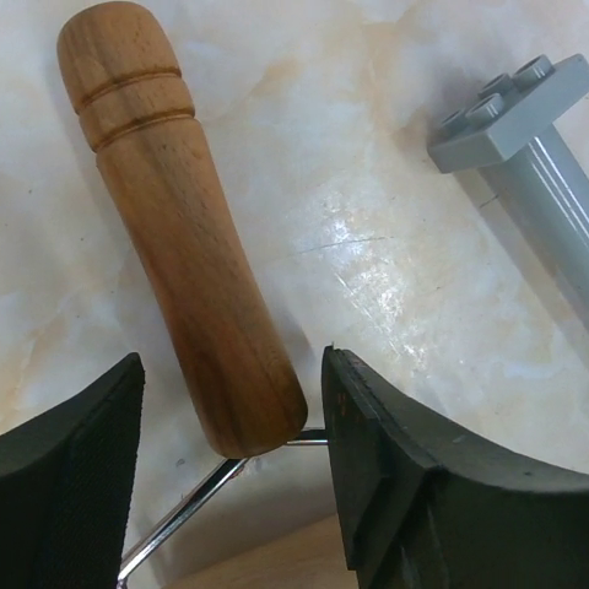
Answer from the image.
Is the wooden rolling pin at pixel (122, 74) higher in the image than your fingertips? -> Yep.
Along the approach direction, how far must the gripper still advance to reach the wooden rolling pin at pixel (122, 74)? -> Close to 3.3 centimeters.
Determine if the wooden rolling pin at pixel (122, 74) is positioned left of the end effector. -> yep
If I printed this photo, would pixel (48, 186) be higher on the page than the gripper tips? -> Yep.
